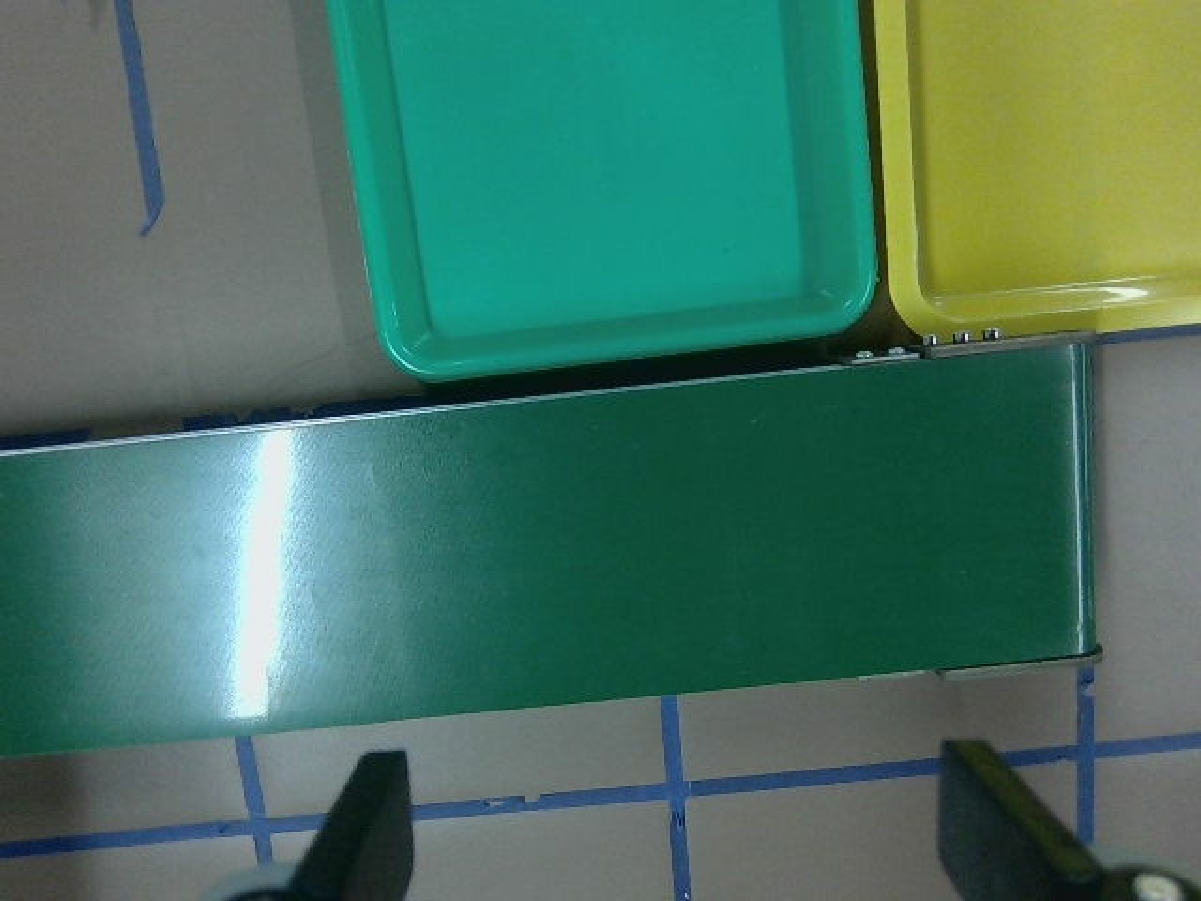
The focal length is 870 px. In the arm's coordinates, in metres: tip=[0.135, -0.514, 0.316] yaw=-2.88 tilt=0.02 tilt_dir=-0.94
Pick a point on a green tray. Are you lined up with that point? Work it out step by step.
Green tray: at (620, 179)
Going straight down, the gripper lands at: (635, 523)
Error right in the image ≈ -0.003 m
Error up in the image ≈ 0.171 m
Image right, in the arm's axes = (cos(yaw), sin(yaw)) = (cos(-2.88), sin(-2.88)) = (-0.966, -0.259)
Image up, in the arm's axes = (-sin(yaw), cos(yaw)) = (0.259, -0.966)
Move = error right * image right + error up * image up = -0.003 * (-0.966, -0.259) + 0.171 * (0.259, -0.966) = (0.047, -0.164) m
Goal = tip + move = (0.135, -0.514) + (0.047, -0.164) = (0.182, -0.678) m
Length of the move = sqrt(0.047^2 + (-0.164)^2) = 0.171 m
Lined up (within 0.02 m)? 0.171 >= 0.02, so no
